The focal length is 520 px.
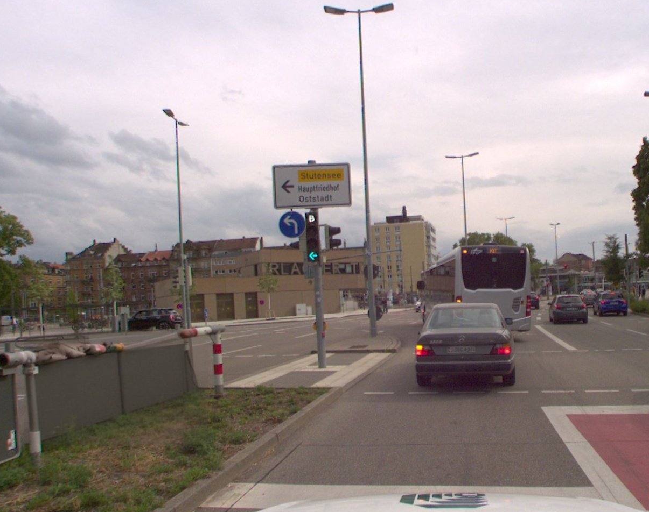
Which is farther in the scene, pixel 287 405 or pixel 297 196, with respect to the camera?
pixel 297 196

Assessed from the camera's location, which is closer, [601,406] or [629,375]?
[601,406]

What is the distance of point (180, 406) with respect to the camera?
7900 mm

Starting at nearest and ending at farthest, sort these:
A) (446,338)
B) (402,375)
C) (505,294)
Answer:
(446,338)
(402,375)
(505,294)

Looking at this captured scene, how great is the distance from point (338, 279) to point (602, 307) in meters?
38.5

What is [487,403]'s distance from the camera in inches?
276

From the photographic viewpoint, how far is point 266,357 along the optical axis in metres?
15.2

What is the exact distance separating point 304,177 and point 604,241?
1725 inches

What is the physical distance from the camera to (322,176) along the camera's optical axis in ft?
39.4

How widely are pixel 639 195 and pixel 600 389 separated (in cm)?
4718

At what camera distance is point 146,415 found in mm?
7267

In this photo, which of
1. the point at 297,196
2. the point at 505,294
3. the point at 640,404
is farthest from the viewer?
the point at 505,294

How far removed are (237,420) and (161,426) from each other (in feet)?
2.70

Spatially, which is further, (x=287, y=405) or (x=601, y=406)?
(x=287, y=405)

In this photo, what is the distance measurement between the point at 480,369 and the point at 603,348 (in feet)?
25.3

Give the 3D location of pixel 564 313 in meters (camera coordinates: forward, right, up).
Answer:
(23.25, 11.57, -2.67)

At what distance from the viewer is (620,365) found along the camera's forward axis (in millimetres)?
9672

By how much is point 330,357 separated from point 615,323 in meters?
16.1

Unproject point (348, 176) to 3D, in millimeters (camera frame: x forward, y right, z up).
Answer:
(11954, 647, 1732)

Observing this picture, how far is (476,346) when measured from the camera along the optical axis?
7559 millimetres

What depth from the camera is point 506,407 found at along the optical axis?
6699 millimetres

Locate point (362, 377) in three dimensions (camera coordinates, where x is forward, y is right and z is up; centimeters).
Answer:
(1015, 79, -235)

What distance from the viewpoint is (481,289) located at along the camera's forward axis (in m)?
16.0
